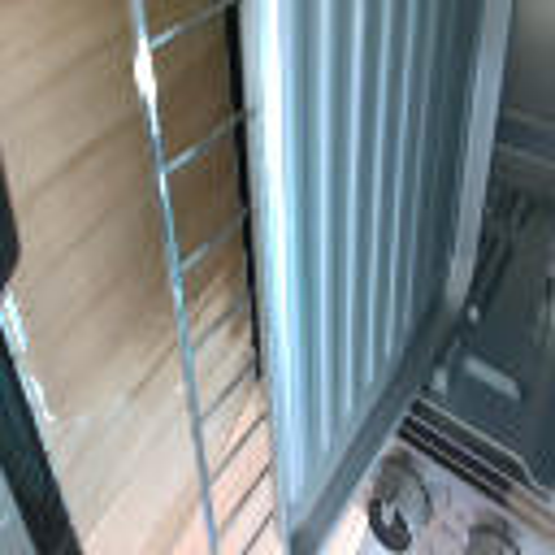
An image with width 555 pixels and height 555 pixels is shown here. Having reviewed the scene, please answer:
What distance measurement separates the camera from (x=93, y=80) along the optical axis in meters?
0.209

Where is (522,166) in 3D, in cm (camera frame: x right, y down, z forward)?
(19.6, -6.6, 43.4)

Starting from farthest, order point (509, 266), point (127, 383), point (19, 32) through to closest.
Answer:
1. point (509, 266)
2. point (127, 383)
3. point (19, 32)

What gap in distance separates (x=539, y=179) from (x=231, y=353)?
269 millimetres

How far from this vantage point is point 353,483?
0.272 m

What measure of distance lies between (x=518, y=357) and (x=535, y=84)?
7.21 inches

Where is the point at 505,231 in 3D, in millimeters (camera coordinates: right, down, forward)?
(168, -24, 400)

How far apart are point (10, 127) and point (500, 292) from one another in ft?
0.997

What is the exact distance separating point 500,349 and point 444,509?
82mm

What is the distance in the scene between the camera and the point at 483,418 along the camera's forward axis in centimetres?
30.6

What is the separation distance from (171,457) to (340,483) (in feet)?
0.335

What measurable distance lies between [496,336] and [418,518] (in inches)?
3.95

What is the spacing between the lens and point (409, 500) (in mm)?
310

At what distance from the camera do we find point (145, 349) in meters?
0.269

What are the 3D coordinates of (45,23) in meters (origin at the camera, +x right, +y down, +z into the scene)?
(-0.081, -0.066, 0.189)

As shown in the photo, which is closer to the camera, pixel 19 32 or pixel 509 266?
pixel 19 32

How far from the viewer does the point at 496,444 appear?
29.7cm

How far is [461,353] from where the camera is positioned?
33.4 cm

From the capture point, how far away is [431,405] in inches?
12.36

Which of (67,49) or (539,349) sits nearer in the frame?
(67,49)

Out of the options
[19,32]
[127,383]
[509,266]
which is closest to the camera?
[19,32]

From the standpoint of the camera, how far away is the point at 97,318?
9.36 inches
